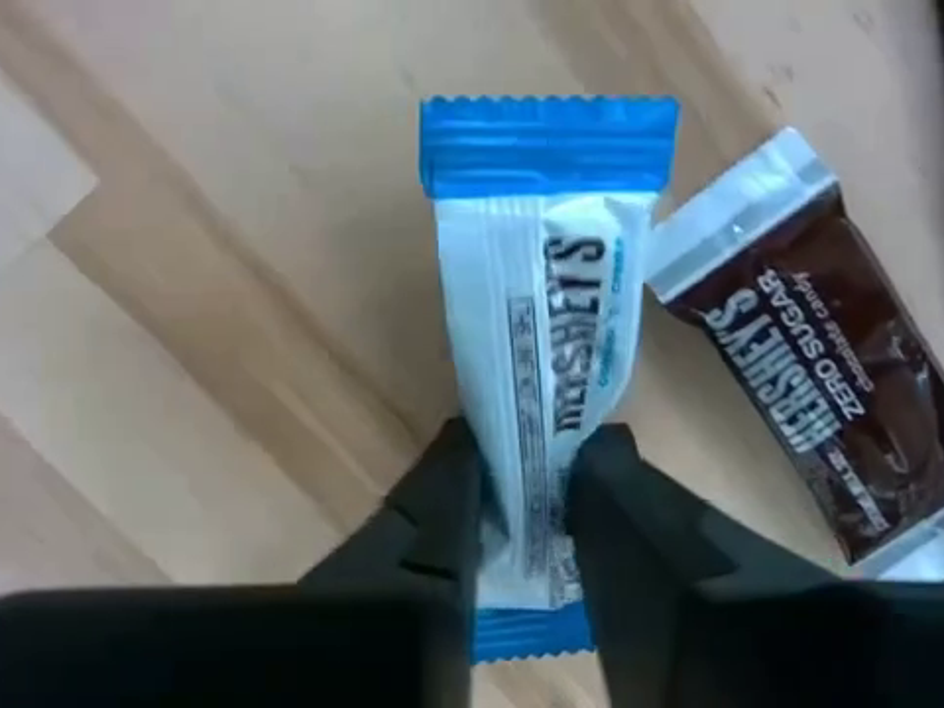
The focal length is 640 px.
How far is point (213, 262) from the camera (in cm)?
10.0
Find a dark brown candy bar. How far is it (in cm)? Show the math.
Position in the image: (764, 268)
Opposite edges: (772, 425), (912, 324)
Size in the image = sqrt((912 - 772)^2 + (425 - 324)^2) = 173 px
Real size ≈ 2.6 cm
Depth = focal length * real size / size in the image = 640 * 2.6 / 173 = 9.6 cm
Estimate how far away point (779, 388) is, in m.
0.098
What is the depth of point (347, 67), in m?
0.092
